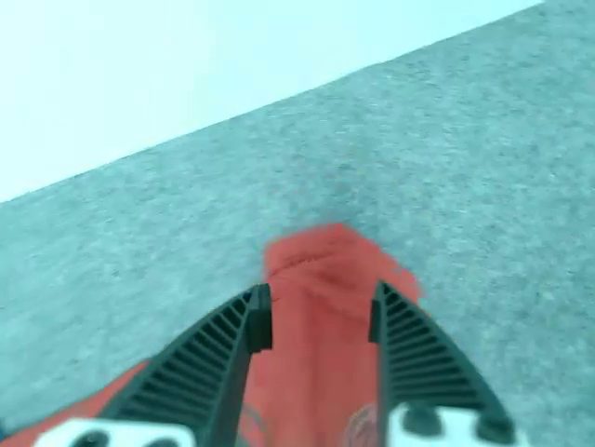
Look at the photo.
The distance from the camera to the surface at <584, 210> is 34.2cm.
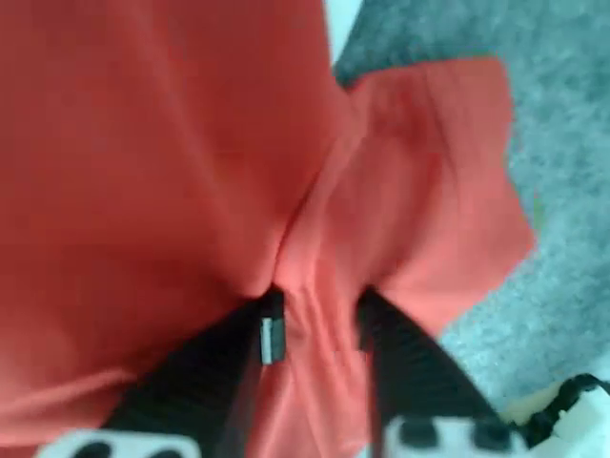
The distance from the camera to the surface at <572, 294> is 15.6cm.
